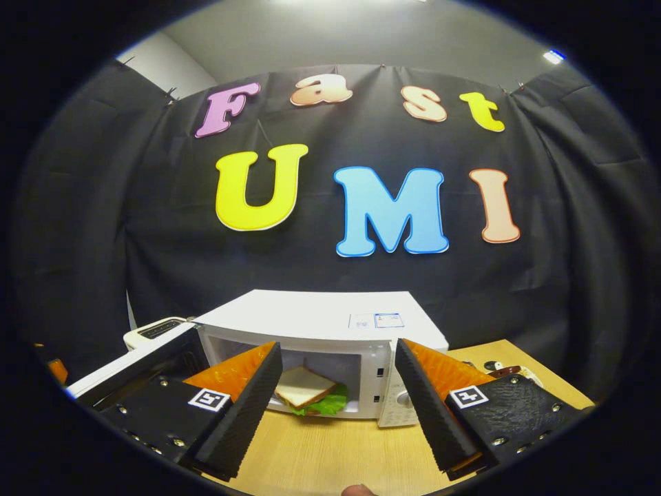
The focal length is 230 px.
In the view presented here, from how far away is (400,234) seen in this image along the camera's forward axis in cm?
62.5

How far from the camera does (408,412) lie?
248 mm

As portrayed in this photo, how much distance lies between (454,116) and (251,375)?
101.0cm

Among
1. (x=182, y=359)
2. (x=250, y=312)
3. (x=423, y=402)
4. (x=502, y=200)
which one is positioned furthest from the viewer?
(x=502, y=200)

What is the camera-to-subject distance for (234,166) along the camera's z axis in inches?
25.68

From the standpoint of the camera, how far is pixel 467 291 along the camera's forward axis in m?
0.594

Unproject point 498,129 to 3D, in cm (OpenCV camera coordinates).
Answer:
(70.0, -57.6, 59.5)

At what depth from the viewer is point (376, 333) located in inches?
11.40

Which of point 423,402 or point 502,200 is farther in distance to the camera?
point 502,200

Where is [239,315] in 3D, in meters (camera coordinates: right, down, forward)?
(-0.168, 0.140, 0.362)

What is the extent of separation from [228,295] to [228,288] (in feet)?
0.077

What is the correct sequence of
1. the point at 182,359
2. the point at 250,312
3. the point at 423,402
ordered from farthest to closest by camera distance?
the point at 250,312 > the point at 182,359 > the point at 423,402

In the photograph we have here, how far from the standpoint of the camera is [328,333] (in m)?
0.294

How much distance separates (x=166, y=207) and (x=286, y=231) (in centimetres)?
50.1

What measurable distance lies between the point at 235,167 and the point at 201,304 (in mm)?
544

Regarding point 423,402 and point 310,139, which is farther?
point 310,139

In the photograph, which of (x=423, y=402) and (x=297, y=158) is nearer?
(x=423, y=402)

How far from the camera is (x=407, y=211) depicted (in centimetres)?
62.6

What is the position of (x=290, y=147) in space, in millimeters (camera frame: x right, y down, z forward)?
(-134, -376, 647)

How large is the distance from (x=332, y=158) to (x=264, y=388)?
2.253 ft

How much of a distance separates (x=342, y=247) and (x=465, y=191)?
46.7cm

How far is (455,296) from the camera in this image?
598 mm

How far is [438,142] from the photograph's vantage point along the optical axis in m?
0.626
